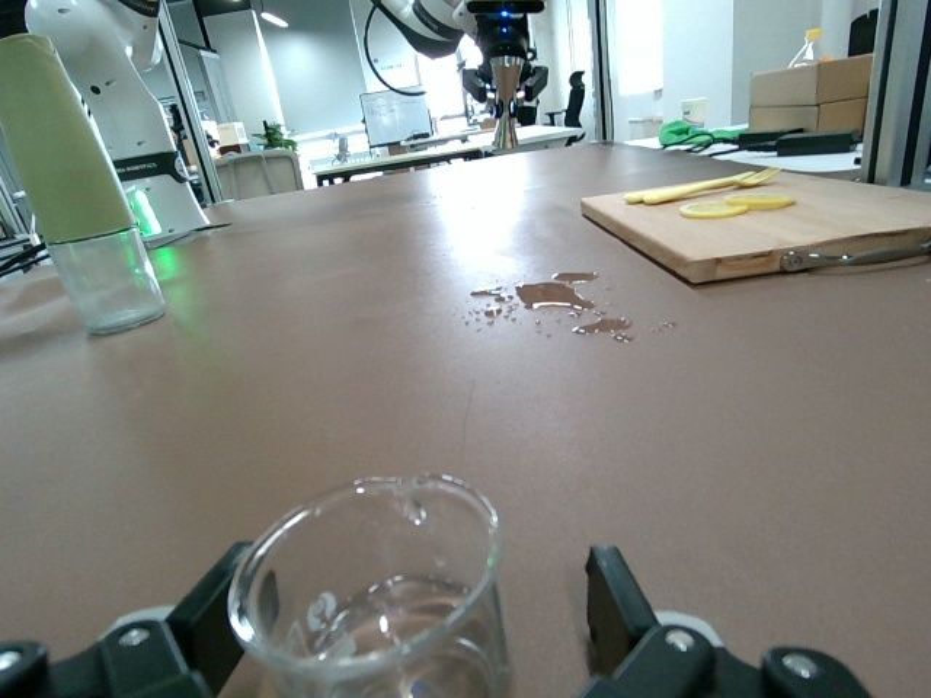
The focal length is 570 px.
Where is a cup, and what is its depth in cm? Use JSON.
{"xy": [364, 596], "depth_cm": 16.2}
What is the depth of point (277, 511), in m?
0.216
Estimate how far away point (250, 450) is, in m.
0.263
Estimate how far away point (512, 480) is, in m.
0.212
